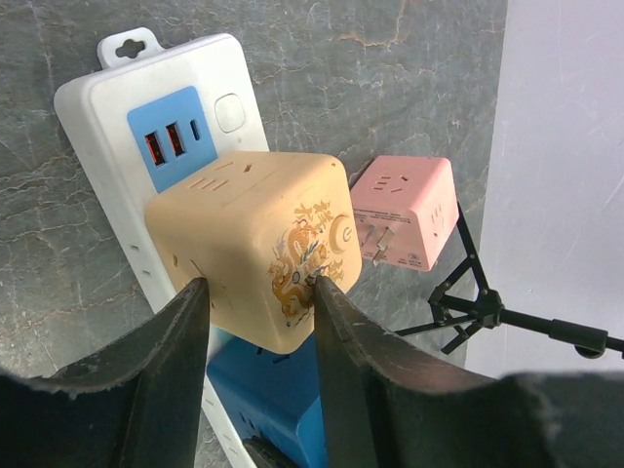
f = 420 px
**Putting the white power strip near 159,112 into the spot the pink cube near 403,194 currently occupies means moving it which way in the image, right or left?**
Right

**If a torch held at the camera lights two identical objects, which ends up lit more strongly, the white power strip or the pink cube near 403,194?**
The white power strip

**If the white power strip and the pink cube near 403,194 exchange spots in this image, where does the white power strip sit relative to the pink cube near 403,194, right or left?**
Right

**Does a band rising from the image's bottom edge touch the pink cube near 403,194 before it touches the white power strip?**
Yes

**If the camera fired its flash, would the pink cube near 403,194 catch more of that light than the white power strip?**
No

